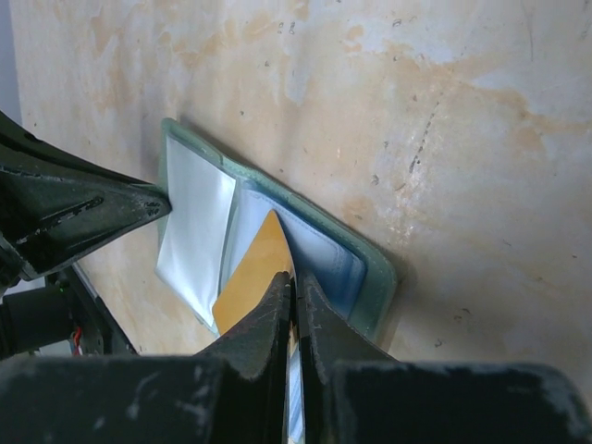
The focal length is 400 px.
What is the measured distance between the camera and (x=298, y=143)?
0.157m

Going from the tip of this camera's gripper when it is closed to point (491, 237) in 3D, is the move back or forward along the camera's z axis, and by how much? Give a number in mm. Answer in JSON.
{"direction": "back", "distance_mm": 43}

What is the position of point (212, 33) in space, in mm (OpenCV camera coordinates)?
(-39, -89, 189)

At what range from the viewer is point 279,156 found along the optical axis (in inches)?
6.54

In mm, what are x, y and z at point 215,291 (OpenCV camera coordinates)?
(-43, 37, 215)

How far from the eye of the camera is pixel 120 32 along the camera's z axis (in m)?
0.267

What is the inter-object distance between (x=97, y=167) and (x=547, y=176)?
0.220m

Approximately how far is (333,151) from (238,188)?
57mm

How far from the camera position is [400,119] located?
0.122 m

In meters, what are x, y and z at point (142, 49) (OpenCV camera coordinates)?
(-0.093, -0.105, 0.246)

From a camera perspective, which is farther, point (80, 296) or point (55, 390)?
point (80, 296)

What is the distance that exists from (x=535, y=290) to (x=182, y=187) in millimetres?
178

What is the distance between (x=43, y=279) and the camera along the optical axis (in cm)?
47.9

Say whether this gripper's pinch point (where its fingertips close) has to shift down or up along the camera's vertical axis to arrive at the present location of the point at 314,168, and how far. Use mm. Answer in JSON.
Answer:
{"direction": "up", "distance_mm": 42}

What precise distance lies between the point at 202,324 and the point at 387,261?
0.151 meters

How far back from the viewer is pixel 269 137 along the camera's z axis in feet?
0.555

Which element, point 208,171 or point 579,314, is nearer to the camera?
point 579,314

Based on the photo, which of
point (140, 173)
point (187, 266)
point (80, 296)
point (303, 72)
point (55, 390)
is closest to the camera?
point (55, 390)

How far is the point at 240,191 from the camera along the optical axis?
18.3cm

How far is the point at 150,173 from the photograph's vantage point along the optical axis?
10.42 inches

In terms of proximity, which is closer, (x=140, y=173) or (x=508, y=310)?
(x=508, y=310)

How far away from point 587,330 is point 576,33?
6.8 cm

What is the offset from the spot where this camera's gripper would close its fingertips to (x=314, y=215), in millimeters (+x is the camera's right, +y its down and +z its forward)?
(6, -24, 3)

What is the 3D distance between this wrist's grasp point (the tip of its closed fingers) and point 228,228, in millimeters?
58

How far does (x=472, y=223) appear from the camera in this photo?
0.359 feet

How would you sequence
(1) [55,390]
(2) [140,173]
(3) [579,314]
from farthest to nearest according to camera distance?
(2) [140,173], (3) [579,314], (1) [55,390]

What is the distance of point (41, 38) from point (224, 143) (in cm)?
35.3
